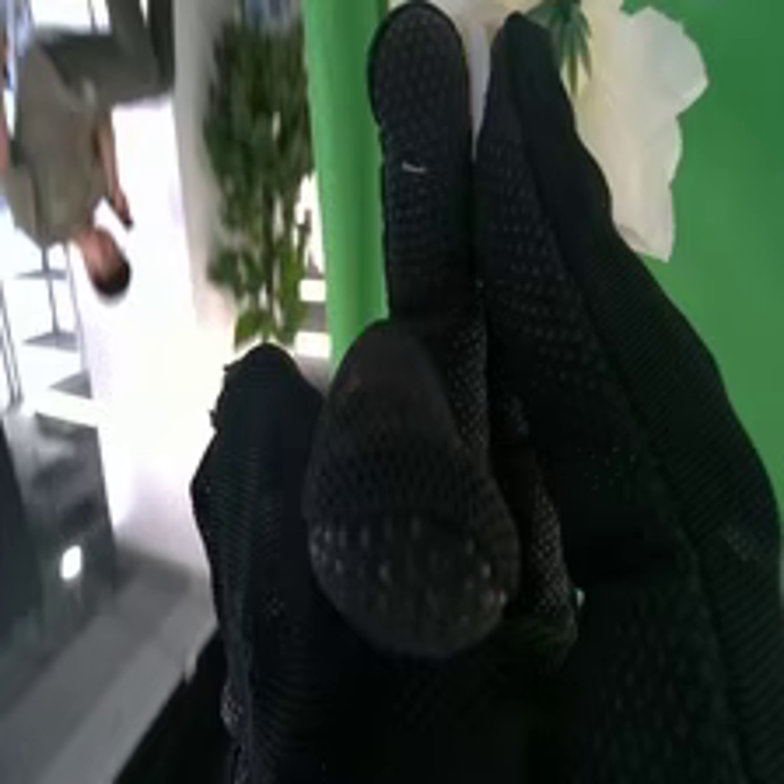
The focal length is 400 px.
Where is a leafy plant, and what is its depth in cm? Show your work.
Location: (257, 127)
Opposite edges: (217, 184), (301, 180)
Span in the image = sqrt((301 - 217)**2 + (184 - 180)**2) = 84 px
True span ~ 53.7 cm
Depth = focal length * true span / span in the image = 400 * 53.7 / 84 = 255.7 cm
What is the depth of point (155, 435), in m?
2.766
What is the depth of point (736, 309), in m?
0.914
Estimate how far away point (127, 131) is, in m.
2.426
